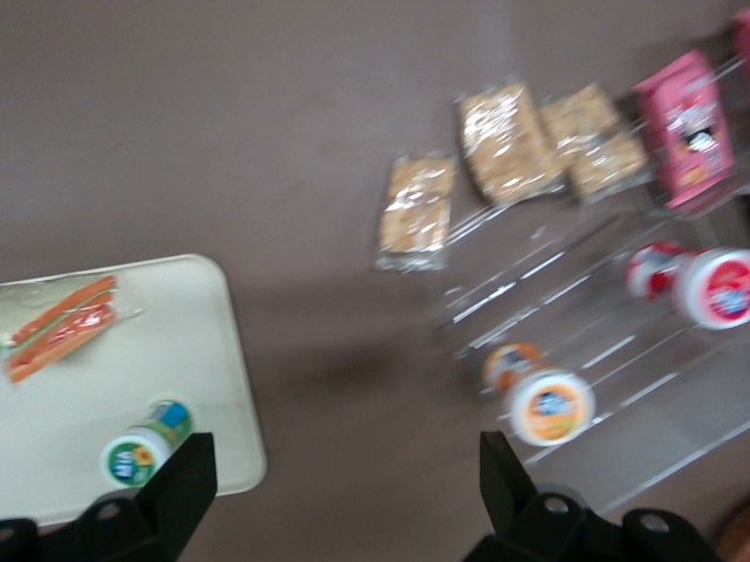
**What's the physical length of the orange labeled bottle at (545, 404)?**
It's about 0.09 meters long.

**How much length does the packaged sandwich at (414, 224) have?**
My estimate is 0.11 meters.

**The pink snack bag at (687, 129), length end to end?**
Around 0.12 meters, longest side.

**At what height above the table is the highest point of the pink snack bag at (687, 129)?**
Its top is 0.07 meters up.

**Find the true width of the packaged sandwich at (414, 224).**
It measures about 0.06 meters.

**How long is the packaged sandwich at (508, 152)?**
Around 0.11 meters long.

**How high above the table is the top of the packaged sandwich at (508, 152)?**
Its top is 0.05 meters up.

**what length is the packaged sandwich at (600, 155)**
My estimate is 0.10 meters.

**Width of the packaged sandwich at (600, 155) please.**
My estimate is 0.07 meters.

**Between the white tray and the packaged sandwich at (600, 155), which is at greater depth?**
The white tray lies farther out.

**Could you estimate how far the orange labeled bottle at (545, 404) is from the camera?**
The depth is 0.32 meters.

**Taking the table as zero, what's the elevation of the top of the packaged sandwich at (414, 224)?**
Its top is 0.05 meters up.

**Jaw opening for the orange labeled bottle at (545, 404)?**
About 0.05 meters across.

